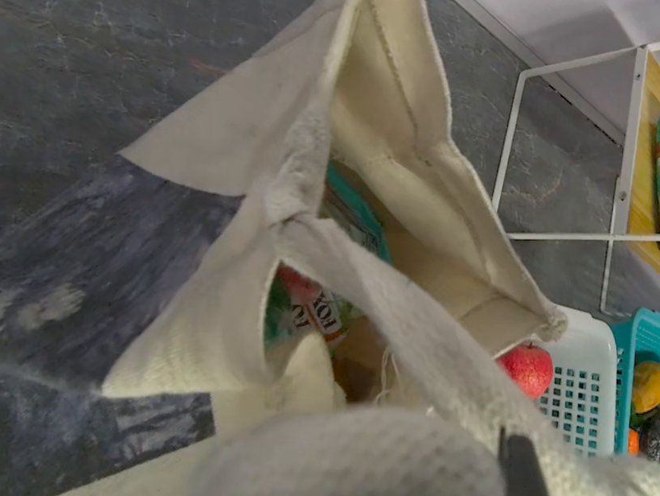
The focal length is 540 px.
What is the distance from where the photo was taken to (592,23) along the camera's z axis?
1.916 feet

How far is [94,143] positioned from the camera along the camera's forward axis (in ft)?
1.21

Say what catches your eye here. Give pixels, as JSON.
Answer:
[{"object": "snack packet", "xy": [315, 309]}]

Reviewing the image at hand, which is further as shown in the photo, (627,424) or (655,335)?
(655,335)

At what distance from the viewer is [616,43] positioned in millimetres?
608

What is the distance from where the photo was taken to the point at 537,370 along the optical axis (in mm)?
541

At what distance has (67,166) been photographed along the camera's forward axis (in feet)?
1.19

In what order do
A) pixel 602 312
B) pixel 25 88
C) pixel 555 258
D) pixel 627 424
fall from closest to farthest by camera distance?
1. pixel 25 88
2. pixel 627 424
3. pixel 555 258
4. pixel 602 312

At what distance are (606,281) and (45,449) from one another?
26.44 inches

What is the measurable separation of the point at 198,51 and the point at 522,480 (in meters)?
0.38

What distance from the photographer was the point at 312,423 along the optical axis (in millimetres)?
76

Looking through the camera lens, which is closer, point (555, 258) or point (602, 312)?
point (555, 258)

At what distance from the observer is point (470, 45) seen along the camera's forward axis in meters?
0.57

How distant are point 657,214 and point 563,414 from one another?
0.23m

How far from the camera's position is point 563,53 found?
654mm

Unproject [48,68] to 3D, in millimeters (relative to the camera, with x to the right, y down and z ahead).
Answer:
(-158, -101, 355)

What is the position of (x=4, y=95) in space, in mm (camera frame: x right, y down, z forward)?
(-174, -82, 345)

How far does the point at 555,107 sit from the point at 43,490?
619 millimetres
